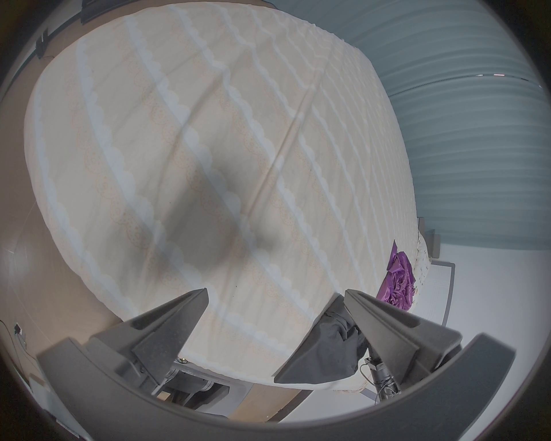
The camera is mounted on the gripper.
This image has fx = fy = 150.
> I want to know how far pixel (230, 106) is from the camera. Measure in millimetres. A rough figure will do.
139
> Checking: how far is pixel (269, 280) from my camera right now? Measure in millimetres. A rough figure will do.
180
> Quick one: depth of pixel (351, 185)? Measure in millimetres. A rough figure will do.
282
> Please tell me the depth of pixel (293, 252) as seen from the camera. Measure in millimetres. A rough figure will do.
201
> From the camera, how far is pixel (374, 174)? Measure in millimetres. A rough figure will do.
360
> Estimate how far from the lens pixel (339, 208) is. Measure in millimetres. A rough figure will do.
259
